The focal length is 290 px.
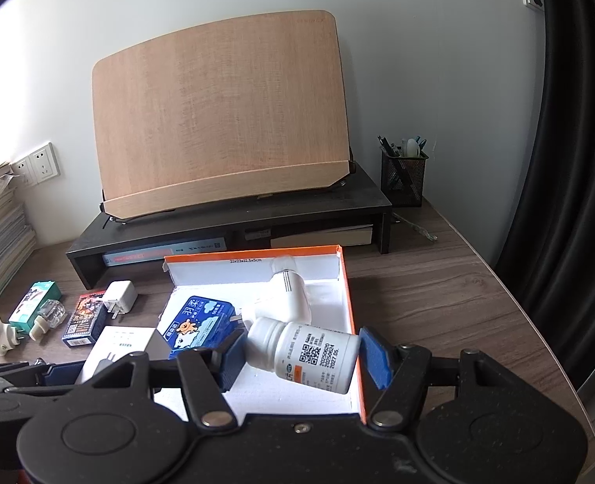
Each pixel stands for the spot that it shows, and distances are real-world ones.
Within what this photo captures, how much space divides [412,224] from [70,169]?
2.336 ft

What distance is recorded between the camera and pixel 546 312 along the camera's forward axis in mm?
490

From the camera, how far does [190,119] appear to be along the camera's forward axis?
0.375 metres

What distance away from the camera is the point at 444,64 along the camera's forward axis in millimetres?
451

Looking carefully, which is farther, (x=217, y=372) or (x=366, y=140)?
(x=366, y=140)

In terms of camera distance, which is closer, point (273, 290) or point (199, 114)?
point (273, 290)

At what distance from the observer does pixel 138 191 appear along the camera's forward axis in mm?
400

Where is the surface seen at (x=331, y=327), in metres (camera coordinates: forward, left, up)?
(0.296, -0.036, -0.089)

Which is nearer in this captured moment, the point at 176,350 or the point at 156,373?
the point at 156,373

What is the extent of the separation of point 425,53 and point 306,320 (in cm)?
53.4

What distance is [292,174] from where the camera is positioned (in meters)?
0.396

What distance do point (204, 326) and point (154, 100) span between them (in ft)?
1.086

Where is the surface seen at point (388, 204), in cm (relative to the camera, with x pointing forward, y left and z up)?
(36.6, -11.8, 5.0)

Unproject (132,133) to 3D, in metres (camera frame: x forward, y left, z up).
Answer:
(0.372, 0.251, 0.170)

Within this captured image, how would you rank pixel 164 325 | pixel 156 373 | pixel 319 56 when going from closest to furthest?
pixel 156 373 → pixel 164 325 → pixel 319 56

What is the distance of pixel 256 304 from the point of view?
0.277m

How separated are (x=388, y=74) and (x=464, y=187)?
0.320m

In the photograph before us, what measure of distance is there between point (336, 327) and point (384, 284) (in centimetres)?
9.5

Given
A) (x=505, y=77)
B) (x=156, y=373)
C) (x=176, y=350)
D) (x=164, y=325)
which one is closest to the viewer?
(x=156, y=373)

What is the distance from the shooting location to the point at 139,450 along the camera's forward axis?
3.9 centimetres

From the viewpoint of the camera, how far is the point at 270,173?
39.3 cm

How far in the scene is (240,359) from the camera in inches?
4.64

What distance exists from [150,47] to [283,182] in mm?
309
